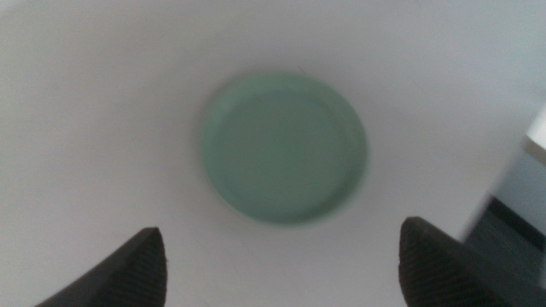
Prompt: How big is the gap between the gripper tips and the pale mint-green shallow bowl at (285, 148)?
[A] 344 mm
[B] 157 mm
Response: A

